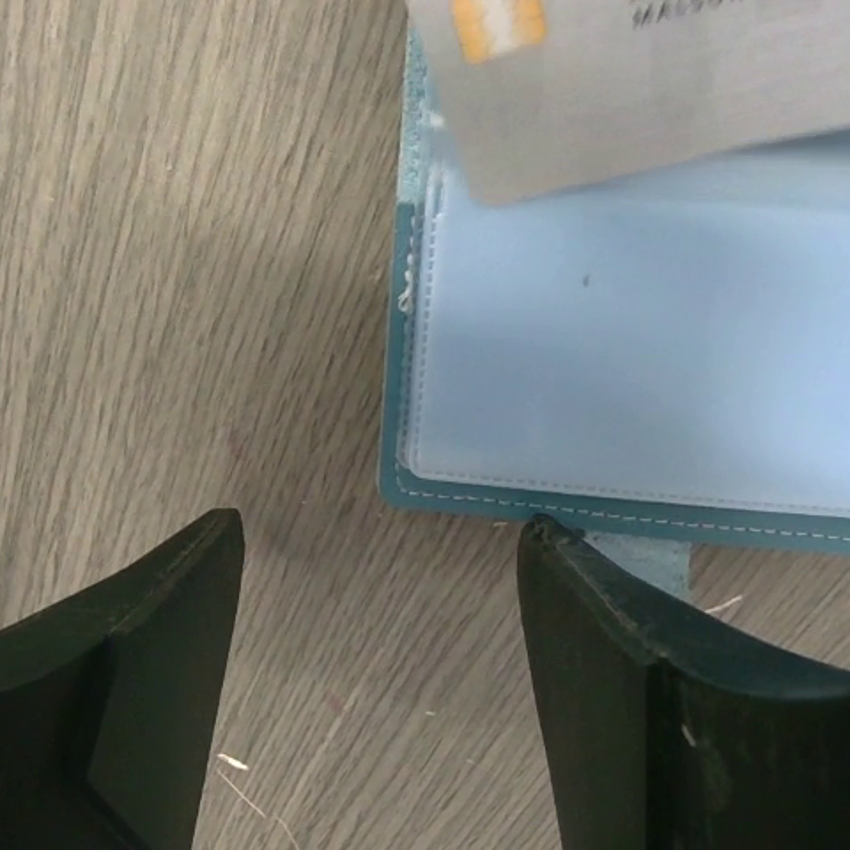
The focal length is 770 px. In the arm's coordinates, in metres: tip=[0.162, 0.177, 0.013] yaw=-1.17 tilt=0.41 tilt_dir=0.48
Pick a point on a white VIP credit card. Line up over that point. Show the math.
White VIP credit card: at (594, 89)
Going straight down, the gripper lands at: (375, 510)
Gap right in the picture ≈ 0.031 m
Gap up in the picture ≈ 0.078 m
Picture right, in the arm's axes = (cos(yaw), sin(yaw)) = (cos(-1.17), sin(-1.17)) = (0.390, -0.921)
Picture up, in the arm's axes = (-sin(yaw), cos(yaw)) = (0.921, 0.390)
Move = gap right × picture right + gap up × picture up = 0.031 × (0.390, -0.921) + 0.078 × (0.921, 0.390) = (0.084, 0.002) m
New position = tip + move = (0.162, 0.177) + (0.084, 0.002) = (0.246, 0.179) m
Length of the move = √(0.084² + 0.002²) = 0.084 m
Lined up to begin with (within 0.02 m)? 0.084 ≥ 0.02, so no
